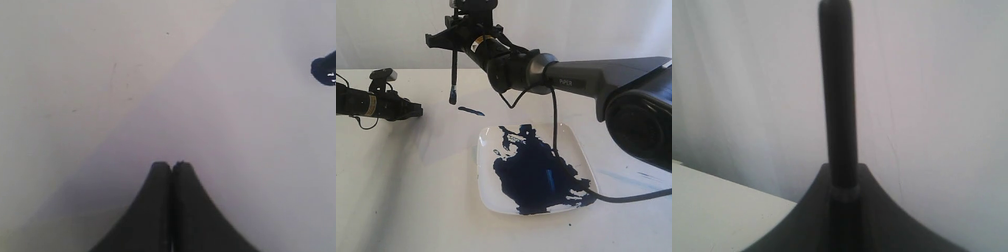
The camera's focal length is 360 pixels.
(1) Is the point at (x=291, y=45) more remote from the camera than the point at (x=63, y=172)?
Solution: yes
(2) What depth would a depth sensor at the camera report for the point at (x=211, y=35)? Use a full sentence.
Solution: The point at (x=211, y=35) appears at a camera distance of 7.0 inches.
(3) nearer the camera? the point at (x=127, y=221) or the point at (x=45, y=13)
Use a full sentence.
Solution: From the camera's viewpoint, the closer of the point at (x=127, y=221) and the point at (x=45, y=13) is the point at (x=127, y=221).
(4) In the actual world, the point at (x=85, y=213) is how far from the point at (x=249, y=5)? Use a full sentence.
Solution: Measured in 3D, the distance from the point at (x=85, y=213) to the point at (x=249, y=5) is 5.5 inches.
